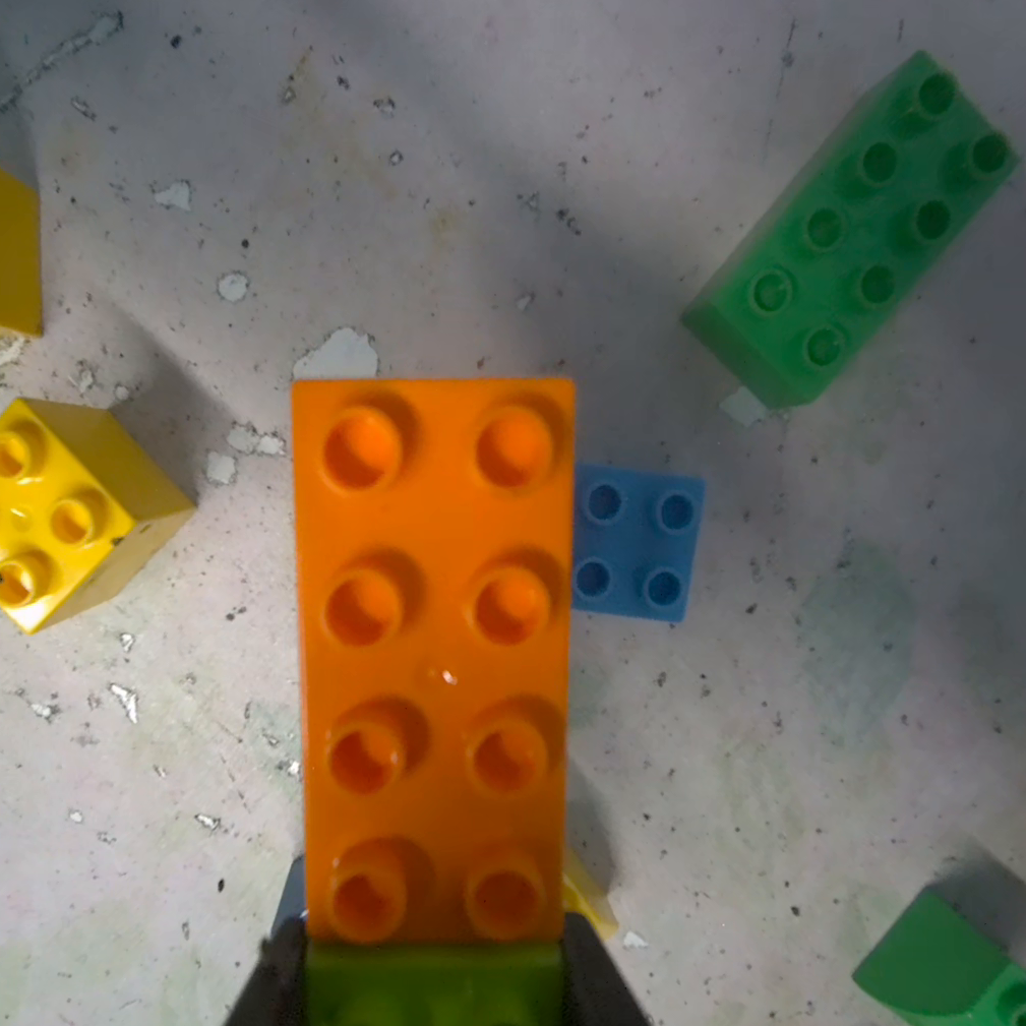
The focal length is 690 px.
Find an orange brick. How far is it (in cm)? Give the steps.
Location: (431, 469)
Edge pixels: (433, 381), (433, 943)
Size in pixels = 943 − 381 = 562 px
Actual size ≈ 5.8 cm
Distance = focal length × actual size ÷ size in pixels = 690 × 5.8 ÷ 562 = 7.1 cm
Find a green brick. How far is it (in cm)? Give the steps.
Location: (912, 164)
Edge pixels: (792, 183), (913, 285)
Size in pixels = √((913 − 792)² + (285 − 183)²) = 158 px
Actual size ≈ 3.4 cm
Distance = focal length × actual size ÷ size in pixels = 690 × 3.4 ÷ 158 = 14.8 cm
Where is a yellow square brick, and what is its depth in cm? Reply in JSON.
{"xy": [58, 507], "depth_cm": 13.3}
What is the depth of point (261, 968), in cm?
8.3
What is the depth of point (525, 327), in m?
0.17
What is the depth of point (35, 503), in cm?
13.6
